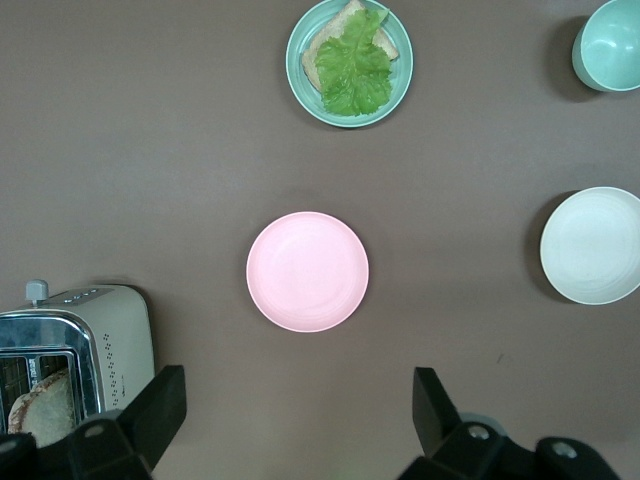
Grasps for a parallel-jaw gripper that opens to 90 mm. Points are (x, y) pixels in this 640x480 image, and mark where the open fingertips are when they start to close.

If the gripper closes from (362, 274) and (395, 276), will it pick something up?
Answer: No

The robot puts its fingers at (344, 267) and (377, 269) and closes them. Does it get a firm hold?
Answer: Yes

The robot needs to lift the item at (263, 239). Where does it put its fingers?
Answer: [[324, 304], [341, 326]]

